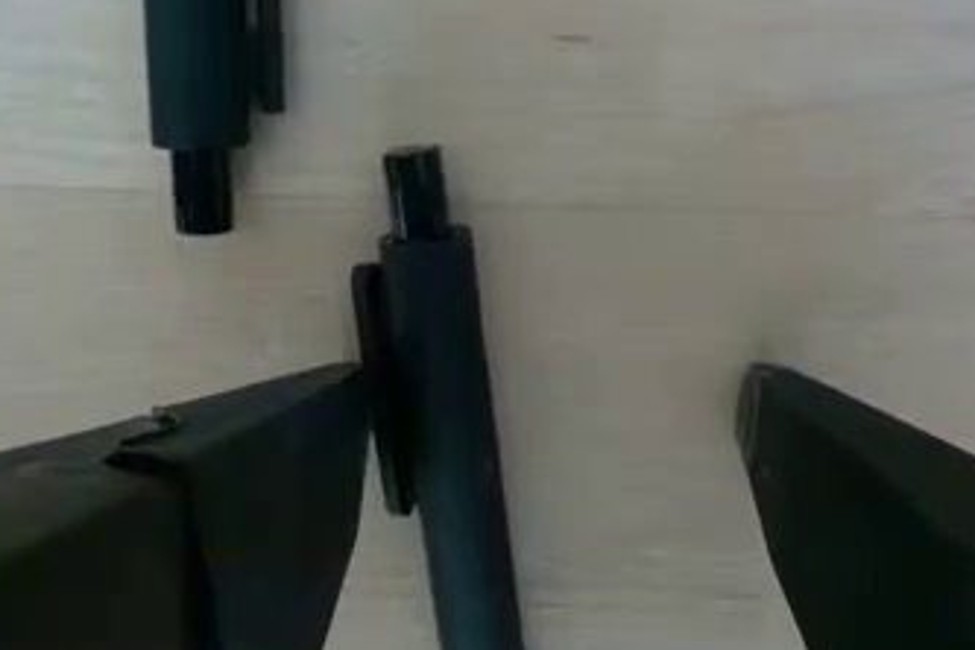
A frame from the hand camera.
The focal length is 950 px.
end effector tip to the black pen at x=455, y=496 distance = 13 millimeters
